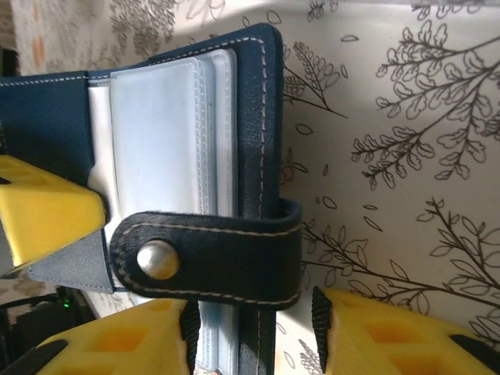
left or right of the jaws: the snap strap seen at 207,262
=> left
